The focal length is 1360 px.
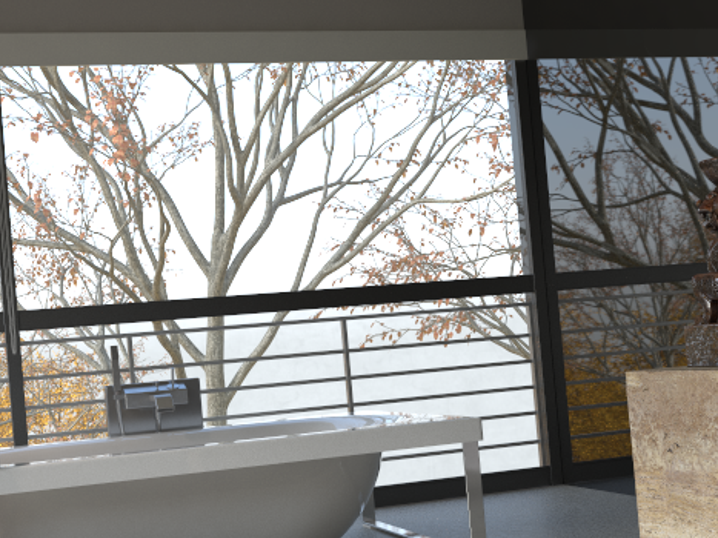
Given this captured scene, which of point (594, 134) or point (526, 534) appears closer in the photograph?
point (526, 534)

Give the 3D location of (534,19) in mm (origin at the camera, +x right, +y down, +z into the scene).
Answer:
(884, -1256, 6882)

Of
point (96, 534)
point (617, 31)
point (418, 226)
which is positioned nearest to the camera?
point (96, 534)

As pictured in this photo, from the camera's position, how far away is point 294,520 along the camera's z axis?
4838 millimetres

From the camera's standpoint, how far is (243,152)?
60.6 ft

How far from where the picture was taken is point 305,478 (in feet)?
15.7

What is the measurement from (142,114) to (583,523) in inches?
163

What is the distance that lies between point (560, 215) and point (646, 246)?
861mm

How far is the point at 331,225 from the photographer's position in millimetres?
8478

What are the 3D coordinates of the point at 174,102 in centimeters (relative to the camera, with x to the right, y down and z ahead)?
(-111, -101, 833)

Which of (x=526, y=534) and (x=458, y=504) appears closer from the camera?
(x=526, y=534)

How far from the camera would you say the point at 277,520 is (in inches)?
189

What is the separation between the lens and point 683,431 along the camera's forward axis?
226 cm

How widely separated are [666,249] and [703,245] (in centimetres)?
30

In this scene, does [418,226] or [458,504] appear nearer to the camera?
[458,504]

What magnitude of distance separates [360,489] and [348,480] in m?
0.10

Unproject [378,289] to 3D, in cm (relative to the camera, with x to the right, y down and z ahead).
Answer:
(10, 10, 670)

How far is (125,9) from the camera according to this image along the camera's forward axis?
253 inches

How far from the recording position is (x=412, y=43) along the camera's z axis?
6806mm

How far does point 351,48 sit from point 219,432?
2121mm

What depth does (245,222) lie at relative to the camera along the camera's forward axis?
8.27 metres

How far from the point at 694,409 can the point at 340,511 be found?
113 inches

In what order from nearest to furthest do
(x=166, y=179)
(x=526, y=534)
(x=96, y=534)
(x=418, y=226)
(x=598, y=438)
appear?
(x=96, y=534), (x=526, y=534), (x=598, y=438), (x=166, y=179), (x=418, y=226)
